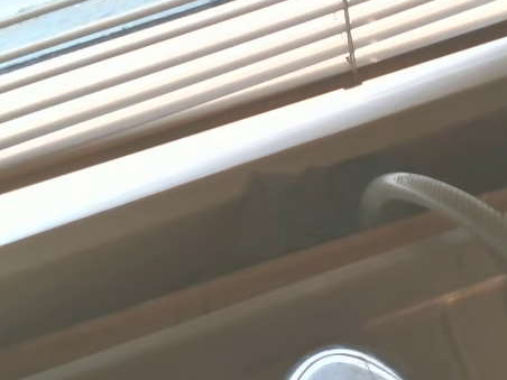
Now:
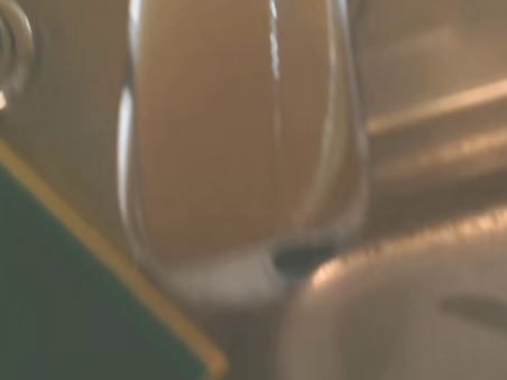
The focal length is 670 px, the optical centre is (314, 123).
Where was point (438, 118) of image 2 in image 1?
out of view
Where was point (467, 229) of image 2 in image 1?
out of view
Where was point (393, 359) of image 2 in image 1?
out of view
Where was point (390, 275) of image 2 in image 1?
out of view
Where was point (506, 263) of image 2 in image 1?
out of view
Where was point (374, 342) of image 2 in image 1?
out of view
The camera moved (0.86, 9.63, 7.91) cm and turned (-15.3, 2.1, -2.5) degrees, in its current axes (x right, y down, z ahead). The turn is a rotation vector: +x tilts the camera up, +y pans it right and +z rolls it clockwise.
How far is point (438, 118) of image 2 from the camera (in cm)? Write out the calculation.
Match in image 1: out of view, so can't triangulate
Depth ≈ 41.2 cm
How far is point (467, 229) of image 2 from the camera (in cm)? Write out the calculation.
Match in image 1: out of view, so can't triangulate
Depth ≈ 40.0 cm
